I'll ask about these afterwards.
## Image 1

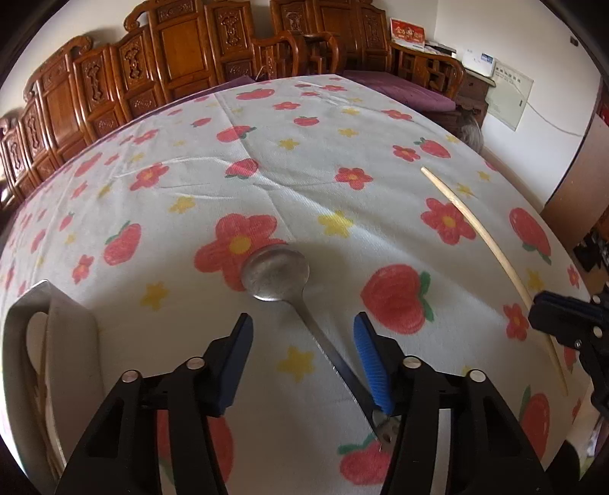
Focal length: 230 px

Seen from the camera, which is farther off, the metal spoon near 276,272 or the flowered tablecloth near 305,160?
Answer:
flowered tablecloth
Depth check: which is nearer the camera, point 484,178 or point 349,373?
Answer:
point 349,373
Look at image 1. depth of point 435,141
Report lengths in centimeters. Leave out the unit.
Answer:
26.9
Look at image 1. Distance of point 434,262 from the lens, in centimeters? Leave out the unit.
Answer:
15.7
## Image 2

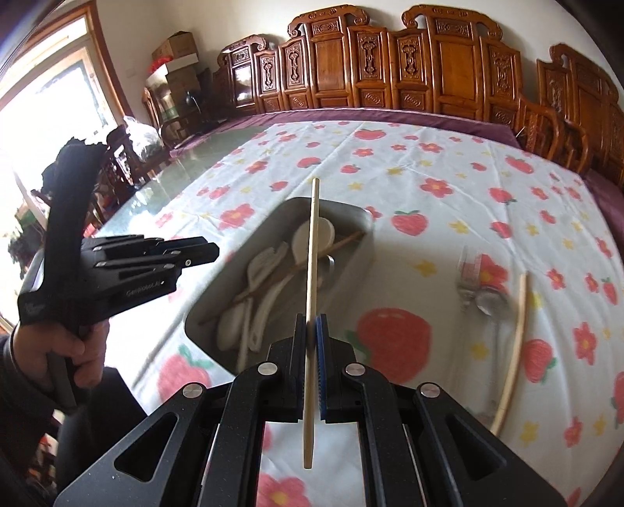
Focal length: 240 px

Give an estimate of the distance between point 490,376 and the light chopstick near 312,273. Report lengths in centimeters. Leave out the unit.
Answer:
19.1
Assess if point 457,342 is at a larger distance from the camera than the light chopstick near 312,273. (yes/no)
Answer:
yes
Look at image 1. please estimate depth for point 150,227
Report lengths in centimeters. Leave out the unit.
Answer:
18.1
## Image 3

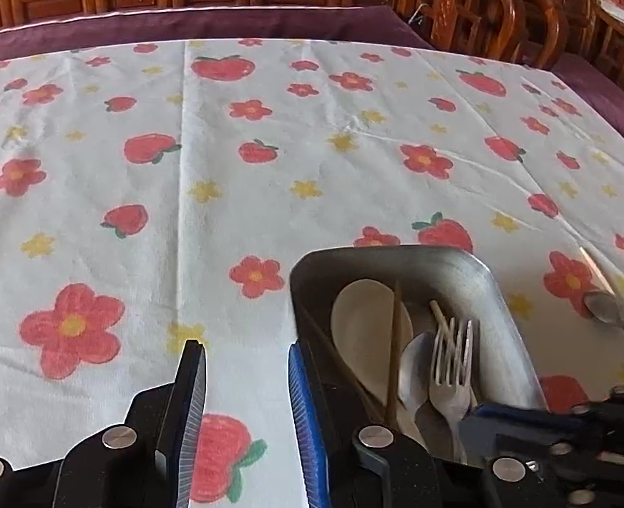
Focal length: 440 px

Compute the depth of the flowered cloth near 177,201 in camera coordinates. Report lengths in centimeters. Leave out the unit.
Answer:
32.8
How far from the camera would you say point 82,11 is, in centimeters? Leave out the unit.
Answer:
97.6
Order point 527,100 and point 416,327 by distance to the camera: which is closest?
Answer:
point 416,327
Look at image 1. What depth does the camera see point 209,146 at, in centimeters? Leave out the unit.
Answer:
25.6
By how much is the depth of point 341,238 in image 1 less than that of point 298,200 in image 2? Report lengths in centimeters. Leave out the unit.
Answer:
12.3
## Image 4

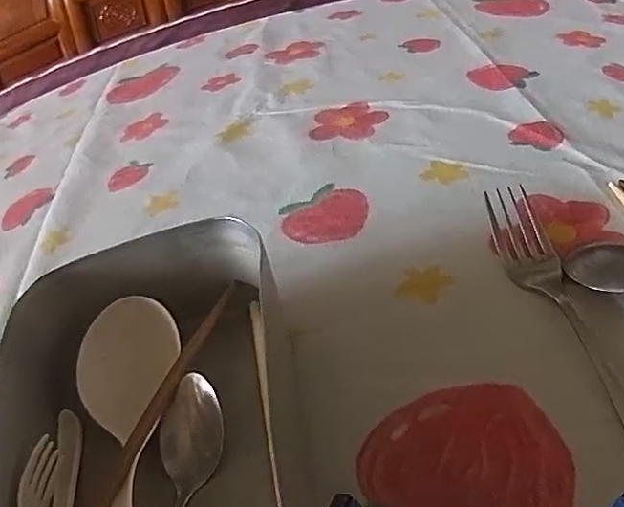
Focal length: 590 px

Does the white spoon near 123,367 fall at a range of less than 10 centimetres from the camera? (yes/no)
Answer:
no
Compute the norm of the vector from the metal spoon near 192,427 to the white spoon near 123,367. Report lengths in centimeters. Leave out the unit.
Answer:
4.4
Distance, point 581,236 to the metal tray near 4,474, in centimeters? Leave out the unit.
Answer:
28.1
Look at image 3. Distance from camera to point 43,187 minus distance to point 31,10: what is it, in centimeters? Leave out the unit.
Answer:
-60.8
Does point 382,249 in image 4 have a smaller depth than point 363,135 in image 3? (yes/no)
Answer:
yes
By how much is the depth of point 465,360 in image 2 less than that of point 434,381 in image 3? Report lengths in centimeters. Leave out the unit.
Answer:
6.5
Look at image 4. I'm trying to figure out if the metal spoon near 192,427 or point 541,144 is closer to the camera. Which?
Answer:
metal spoon near 192,427
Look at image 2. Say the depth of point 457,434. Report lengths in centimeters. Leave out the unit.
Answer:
4.5
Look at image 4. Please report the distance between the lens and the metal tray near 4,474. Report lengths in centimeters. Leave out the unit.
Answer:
19.5
